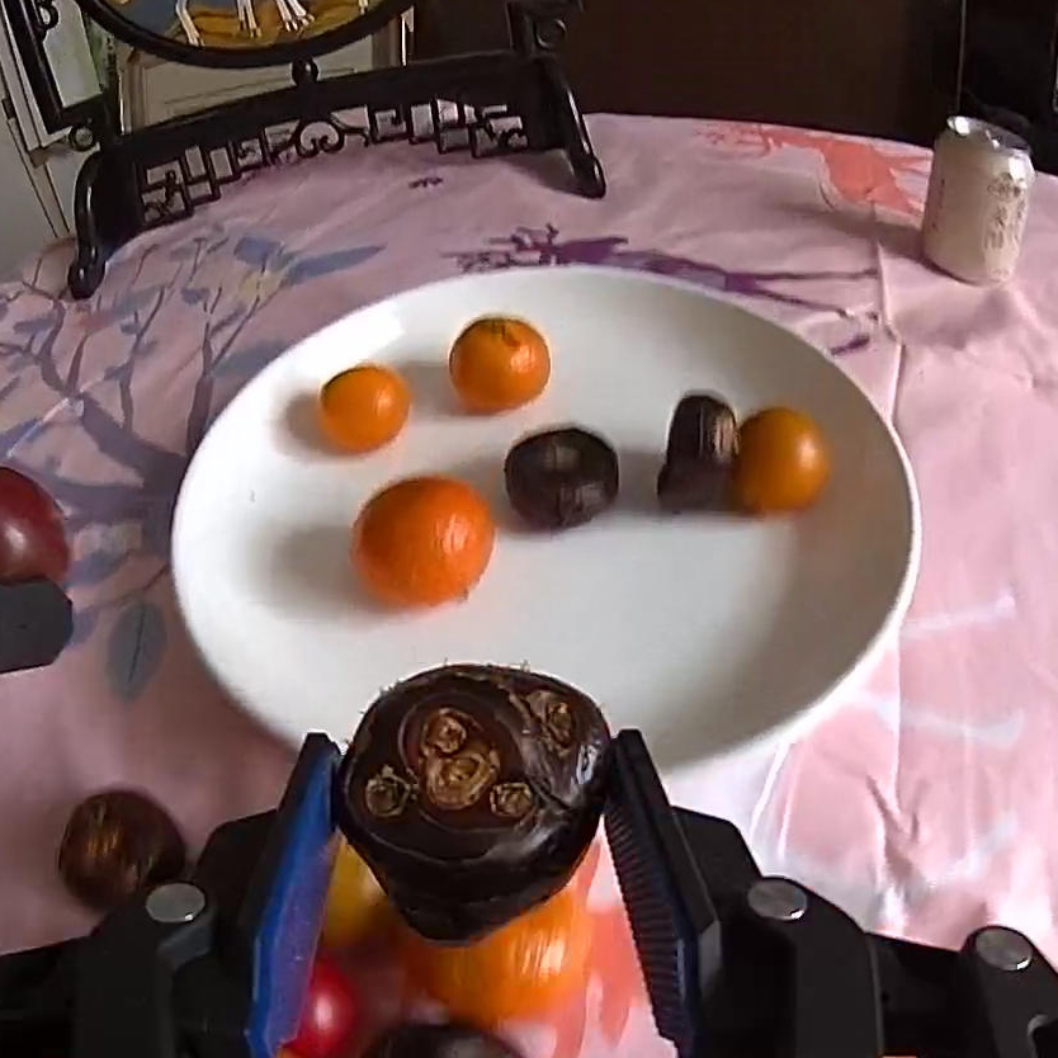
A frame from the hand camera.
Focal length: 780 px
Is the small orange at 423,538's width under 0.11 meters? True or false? true
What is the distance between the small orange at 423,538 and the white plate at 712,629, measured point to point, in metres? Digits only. 0.094
